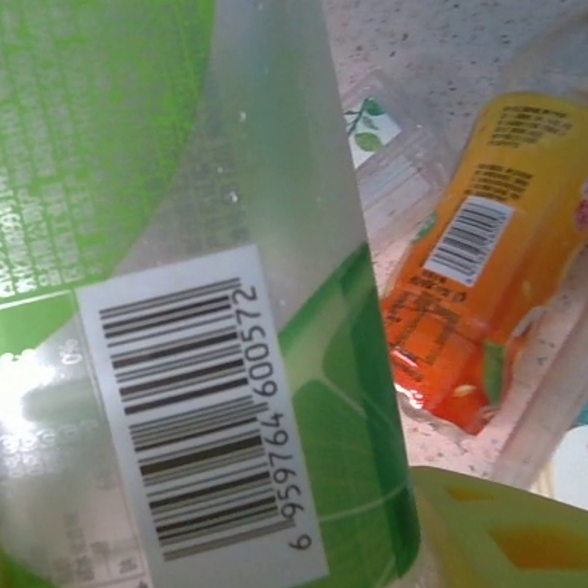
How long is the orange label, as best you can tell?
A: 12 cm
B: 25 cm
A
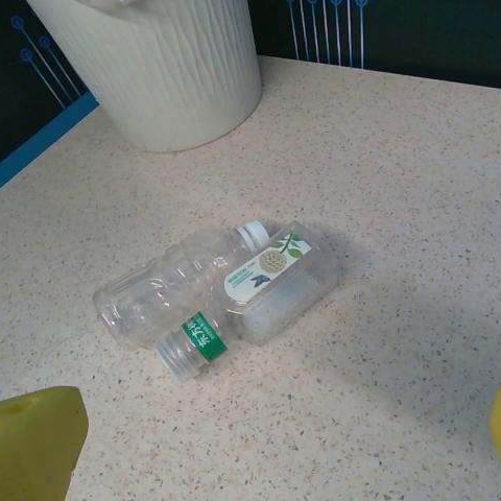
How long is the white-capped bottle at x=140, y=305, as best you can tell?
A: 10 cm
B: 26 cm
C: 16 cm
C
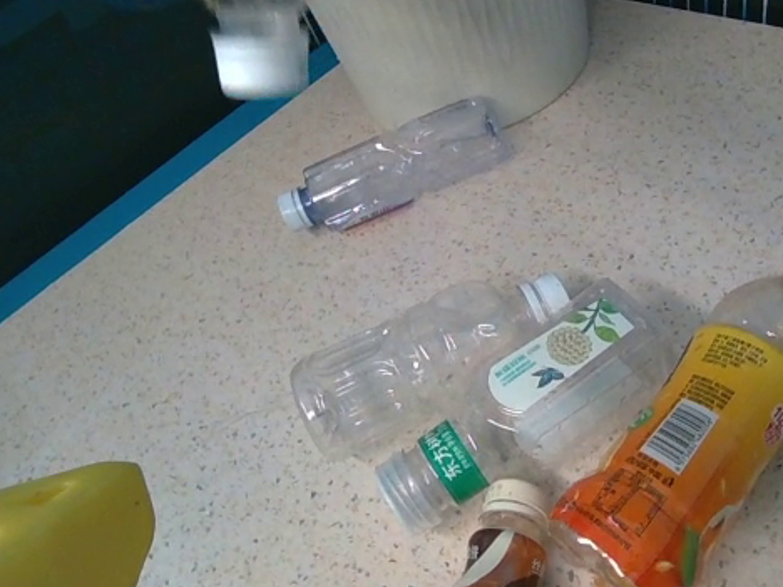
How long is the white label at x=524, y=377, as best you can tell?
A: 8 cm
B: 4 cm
A
